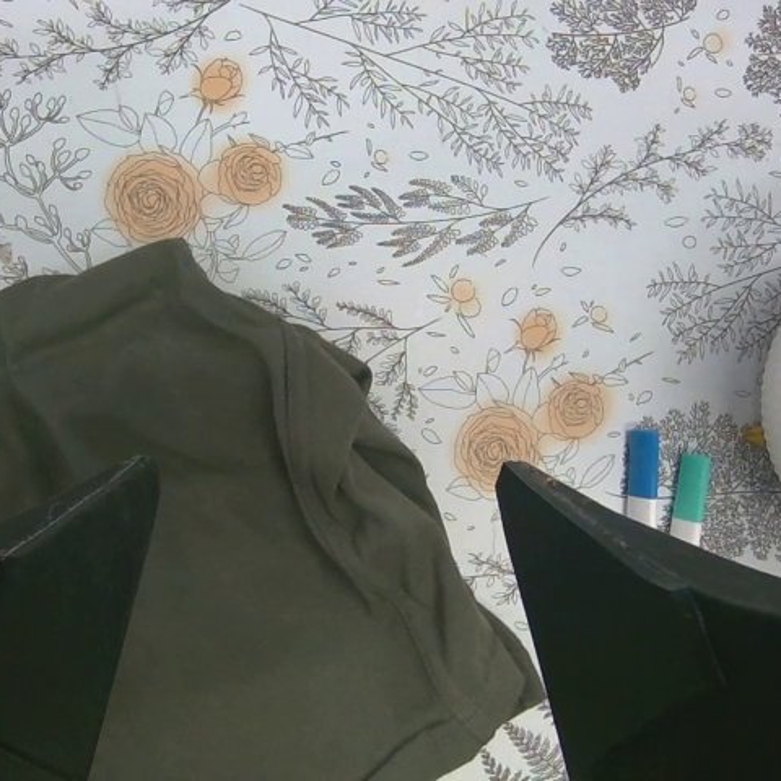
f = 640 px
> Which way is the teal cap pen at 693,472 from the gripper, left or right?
right
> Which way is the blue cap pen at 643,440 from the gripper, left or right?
right
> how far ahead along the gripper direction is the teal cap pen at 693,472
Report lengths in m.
about 0.076 metres
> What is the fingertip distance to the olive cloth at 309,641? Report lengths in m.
about 0.128 metres
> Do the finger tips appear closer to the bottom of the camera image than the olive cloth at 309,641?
no
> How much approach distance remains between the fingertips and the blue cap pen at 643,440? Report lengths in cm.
about 8.6 centimetres
